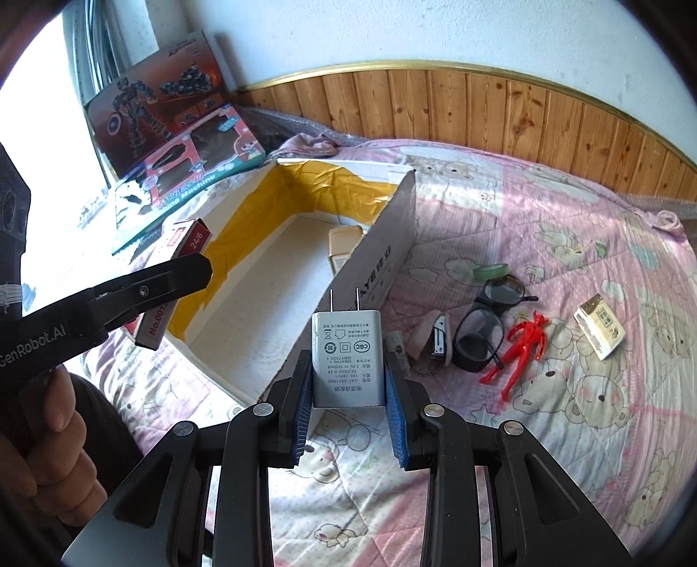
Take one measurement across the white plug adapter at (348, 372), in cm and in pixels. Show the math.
Physical size ≈ 4.0 cm
Opposite edges: (347, 311), (349, 407)
Size in the image = sqrt((349 - 347)^2 + (407 - 311)^2) = 96 px
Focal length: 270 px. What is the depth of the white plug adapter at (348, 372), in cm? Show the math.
Depth = focal length * physical size / size in the image = 270 * 4.0 / 96 = 11.2 cm
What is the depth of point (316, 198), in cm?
41.4
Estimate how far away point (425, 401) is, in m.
0.086
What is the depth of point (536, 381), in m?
0.224
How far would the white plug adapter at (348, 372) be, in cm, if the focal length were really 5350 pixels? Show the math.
Depth = focal length * physical size / size in the image = 5350 * 4.0 / 96 = 222.9 cm
